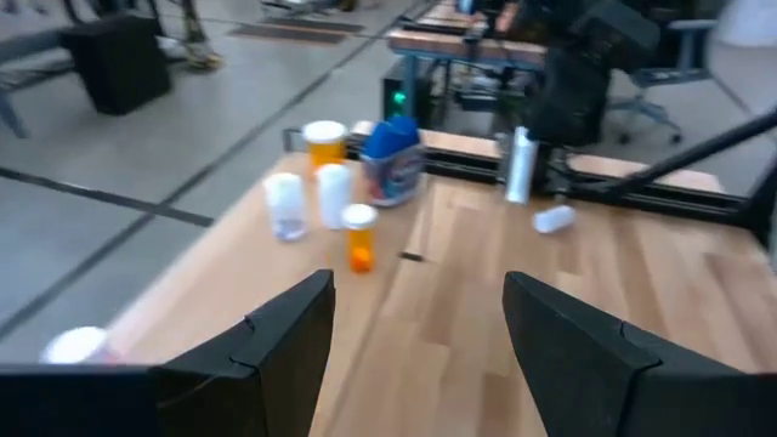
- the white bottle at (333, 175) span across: 3.1 cm.
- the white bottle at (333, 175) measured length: 6.6 cm.
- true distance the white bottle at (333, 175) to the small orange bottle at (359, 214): 6.9 cm.
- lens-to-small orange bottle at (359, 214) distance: 33.2 cm.
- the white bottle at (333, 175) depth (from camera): 38.2 cm.
